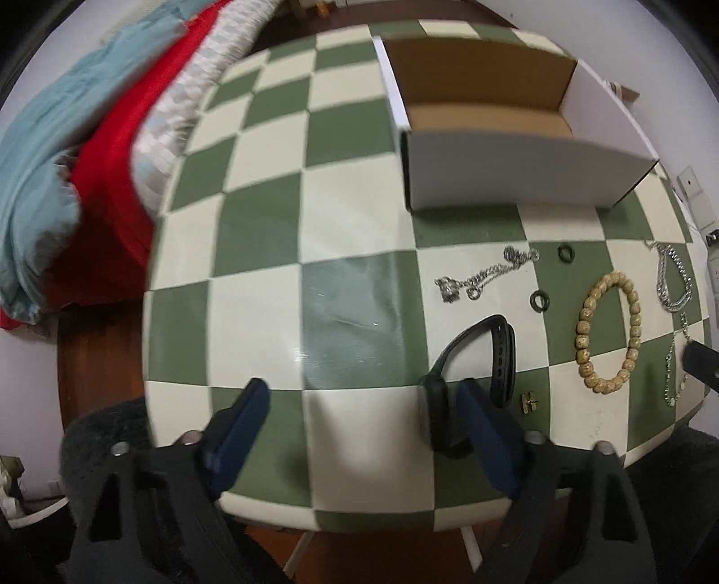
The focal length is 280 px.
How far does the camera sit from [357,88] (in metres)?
0.209

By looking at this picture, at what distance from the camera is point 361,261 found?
0.170 m

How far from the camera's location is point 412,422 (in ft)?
0.475

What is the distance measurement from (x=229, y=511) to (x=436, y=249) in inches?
9.43

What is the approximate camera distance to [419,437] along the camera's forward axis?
0.142 meters

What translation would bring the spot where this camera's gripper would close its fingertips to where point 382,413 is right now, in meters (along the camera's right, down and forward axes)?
(0.012, 0.027, 0.018)

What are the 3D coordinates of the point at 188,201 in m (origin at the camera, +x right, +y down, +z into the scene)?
(-0.166, -0.099, 0.213)

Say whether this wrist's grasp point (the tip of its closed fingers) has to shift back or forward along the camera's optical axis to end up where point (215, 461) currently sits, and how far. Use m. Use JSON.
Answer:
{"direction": "back", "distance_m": 0.068}

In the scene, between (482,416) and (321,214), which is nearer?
(482,416)

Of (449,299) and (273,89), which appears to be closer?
(449,299)

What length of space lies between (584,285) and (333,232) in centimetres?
17.6

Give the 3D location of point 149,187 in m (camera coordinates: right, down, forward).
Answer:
(-0.283, -0.157, 0.261)

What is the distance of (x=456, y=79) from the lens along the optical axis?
16.1 centimetres

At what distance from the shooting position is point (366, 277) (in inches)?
6.57

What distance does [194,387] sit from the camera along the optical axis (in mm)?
172

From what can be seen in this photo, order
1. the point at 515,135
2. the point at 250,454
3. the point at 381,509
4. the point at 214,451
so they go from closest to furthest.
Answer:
the point at 214,451 < the point at 515,135 < the point at 381,509 < the point at 250,454

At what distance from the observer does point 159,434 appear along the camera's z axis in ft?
0.552

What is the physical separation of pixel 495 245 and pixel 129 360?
1.121 meters

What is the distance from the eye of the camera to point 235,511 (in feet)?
0.480

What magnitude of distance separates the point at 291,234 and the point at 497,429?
6.59 inches

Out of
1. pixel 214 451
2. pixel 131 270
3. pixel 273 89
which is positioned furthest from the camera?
pixel 131 270

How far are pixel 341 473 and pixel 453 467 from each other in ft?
0.219

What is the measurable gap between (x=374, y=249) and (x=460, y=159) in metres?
0.076

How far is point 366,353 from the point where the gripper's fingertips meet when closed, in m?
0.028

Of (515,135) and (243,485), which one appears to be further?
(243,485)

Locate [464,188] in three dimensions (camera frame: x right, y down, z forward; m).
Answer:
(0.061, -0.070, 0.146)

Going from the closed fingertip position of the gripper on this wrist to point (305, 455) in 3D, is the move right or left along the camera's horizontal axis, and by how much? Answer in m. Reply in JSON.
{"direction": "left", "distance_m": 0.035}
